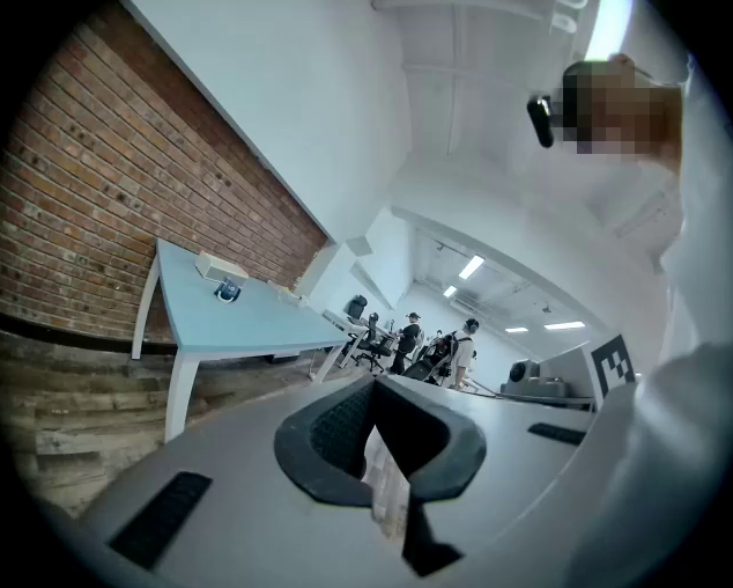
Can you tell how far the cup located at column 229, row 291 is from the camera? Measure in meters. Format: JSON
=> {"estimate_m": 0.59}
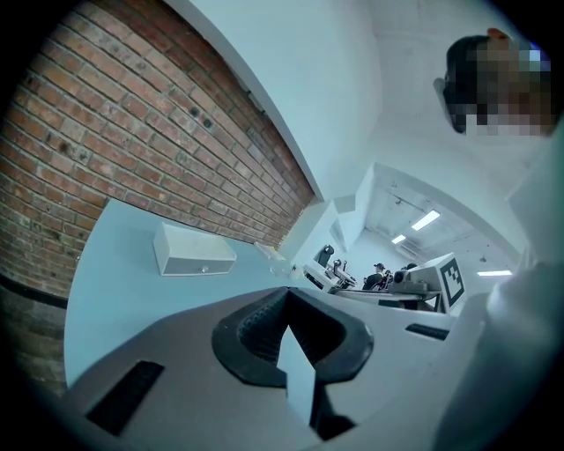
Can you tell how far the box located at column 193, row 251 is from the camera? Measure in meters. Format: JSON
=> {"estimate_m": 0.32}
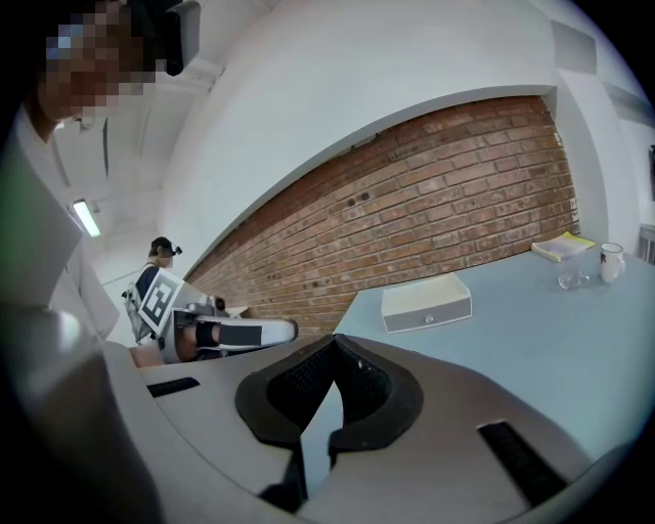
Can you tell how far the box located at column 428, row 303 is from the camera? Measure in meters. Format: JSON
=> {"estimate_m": 0.36}
